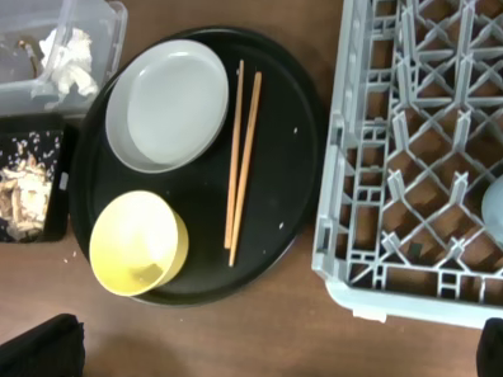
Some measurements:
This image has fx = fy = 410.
tool tip to the round black tray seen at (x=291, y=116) along axis: 41.5 centimetres
end effector lateral offset to the round black tray: 1.3 centimetres right
